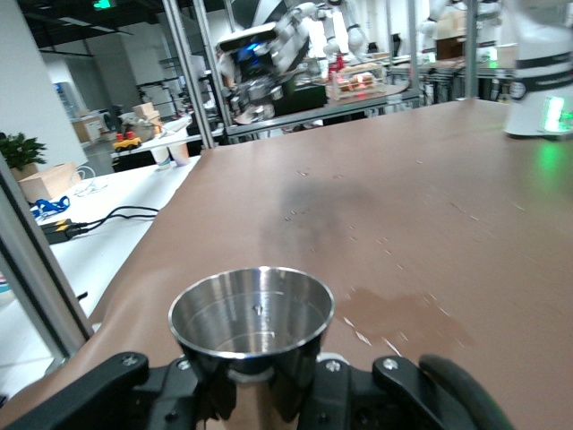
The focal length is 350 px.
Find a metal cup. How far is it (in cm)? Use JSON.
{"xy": [247, 326], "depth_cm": 13.9}
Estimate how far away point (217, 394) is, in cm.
9.6
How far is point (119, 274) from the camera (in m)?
0.629
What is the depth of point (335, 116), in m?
2.096
